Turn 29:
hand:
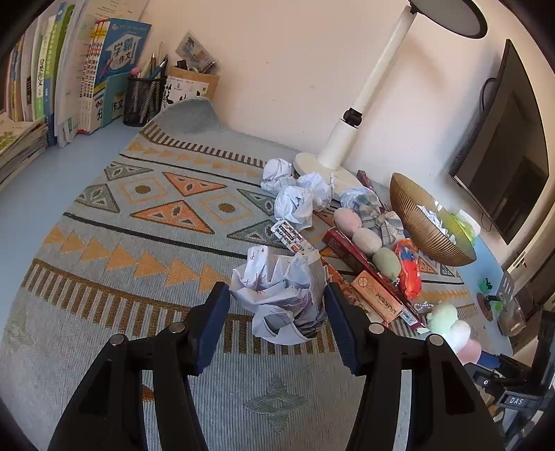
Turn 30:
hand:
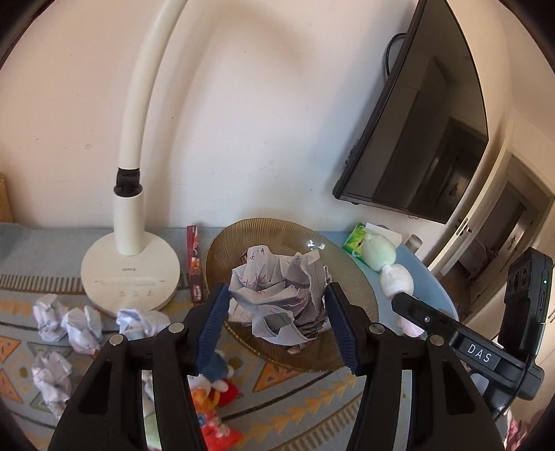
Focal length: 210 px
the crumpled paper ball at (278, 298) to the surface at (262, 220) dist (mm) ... 257
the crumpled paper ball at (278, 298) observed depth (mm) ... 110
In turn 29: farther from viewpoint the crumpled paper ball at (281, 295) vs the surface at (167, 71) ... surface at (167, 71)
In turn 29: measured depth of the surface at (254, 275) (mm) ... 124
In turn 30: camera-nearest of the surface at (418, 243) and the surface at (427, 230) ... surface at (418, 243)
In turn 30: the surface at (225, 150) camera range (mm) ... 317
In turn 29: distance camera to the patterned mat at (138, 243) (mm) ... 154
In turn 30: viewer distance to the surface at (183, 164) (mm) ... 299
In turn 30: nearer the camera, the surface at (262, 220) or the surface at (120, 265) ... surface at (120, 265)
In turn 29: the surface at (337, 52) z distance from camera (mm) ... 312
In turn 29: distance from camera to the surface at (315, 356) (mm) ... 141
